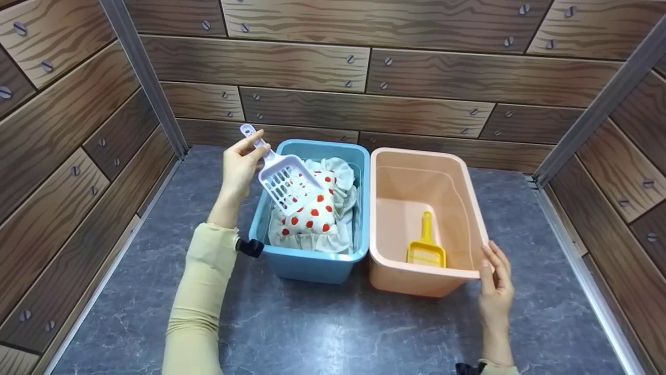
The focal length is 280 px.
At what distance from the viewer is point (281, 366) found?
21.48 inches

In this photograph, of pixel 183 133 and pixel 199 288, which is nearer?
pixel 199 288

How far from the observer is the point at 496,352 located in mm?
453

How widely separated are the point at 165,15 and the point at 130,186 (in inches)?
17.53

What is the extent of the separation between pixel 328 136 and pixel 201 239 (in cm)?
54.8

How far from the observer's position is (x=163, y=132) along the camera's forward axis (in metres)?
0.89

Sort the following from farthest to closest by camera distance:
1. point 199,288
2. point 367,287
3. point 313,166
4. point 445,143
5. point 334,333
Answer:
point 445,143 → point 313,166 → point 367,287 → point 334,333 → point 199,288

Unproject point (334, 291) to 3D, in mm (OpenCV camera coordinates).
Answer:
(28, 251, 641)

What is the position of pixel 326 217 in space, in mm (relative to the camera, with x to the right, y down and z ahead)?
(9, 79, 616)

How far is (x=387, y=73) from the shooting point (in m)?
0.72

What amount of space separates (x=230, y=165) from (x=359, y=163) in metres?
0.35

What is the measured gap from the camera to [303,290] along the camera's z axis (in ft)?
2.11

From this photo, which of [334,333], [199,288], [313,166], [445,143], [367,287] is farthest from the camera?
[445,143]

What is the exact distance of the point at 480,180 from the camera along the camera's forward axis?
0.88m

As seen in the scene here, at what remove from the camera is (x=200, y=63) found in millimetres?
753

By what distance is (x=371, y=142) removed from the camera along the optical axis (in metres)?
0.89

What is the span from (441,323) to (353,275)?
0.21m

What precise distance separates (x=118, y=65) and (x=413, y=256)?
86.5cm

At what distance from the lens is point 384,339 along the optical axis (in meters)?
0.58

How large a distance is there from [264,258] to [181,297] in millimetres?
275

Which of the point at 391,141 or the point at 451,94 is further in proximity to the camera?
the point at 391,141

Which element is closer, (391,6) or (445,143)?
(391,6)

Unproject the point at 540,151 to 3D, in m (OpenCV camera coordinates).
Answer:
(0.667, -0.093, 0.865)
